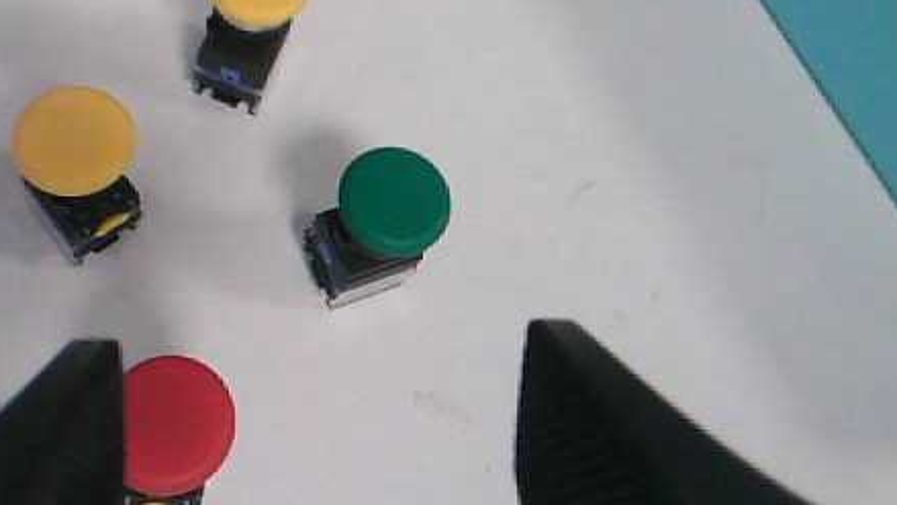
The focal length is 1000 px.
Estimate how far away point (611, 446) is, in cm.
9.2
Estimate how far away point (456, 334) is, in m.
0.404
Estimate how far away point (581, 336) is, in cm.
11.1
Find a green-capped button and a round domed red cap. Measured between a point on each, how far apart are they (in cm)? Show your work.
Green-capped button: at (395, 199), depth ≈ 34.1 cm
Round domed red cap: at (176, 397), depth ≈ 30.2 cm
Gap in the image plane ≈ 8.8 cm
Depth gap = 34.1 − 30.2 = 3.9 cm
Straight-line distance = √(gap in the image plane² + depth gap²) = √(8.8² + 3.9²) = 9.6 cm
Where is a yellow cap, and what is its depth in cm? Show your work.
Position in the image: (76, 135)
Edge pixels: (13, 141), (135, 141)
Size in pixels = 135 − 13 = 122 px
Physical size ≈ 3.9 cm
Depth = focal length × physical size ÷ size in pixels = 1000 × 3.9 ÷ 122 = 32.0 cm
